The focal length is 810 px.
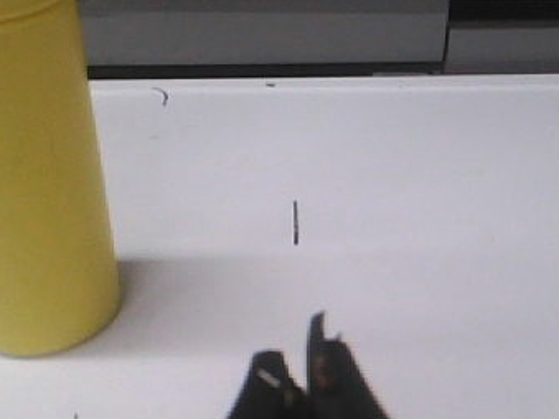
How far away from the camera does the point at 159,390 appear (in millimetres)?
316

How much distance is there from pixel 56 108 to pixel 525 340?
0.207m

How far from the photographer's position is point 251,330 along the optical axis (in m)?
0.343

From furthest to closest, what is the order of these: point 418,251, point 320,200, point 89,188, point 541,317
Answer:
point 320,200
point 418,251
point 541,317
point 89,188

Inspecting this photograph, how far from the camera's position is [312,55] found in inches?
21.39

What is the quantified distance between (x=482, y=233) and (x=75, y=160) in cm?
20.5

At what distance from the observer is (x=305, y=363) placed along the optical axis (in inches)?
12.31

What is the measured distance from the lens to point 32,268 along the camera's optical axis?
29.6cm

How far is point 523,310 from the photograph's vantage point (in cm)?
35.2

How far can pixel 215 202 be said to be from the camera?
0.424 metres

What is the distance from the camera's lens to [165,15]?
519 mm

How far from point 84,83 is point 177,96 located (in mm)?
231

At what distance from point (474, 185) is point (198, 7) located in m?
0.208

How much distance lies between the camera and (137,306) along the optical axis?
14.04 inches

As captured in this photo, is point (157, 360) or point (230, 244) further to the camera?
point (230, 244)

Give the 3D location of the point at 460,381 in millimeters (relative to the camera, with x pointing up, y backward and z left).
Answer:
(-67, -319, -71)

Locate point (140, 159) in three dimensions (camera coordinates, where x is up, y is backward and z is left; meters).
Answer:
(0.028, -0.458, 0.078)

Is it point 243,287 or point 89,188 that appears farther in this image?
point 243,287

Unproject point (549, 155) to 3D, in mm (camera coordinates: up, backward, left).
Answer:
(30, -456, -152)

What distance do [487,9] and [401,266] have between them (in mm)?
233

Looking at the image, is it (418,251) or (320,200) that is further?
(320,200)

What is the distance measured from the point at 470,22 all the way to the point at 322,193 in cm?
18.8

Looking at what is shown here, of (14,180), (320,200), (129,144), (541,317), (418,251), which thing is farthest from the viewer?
(129,144)
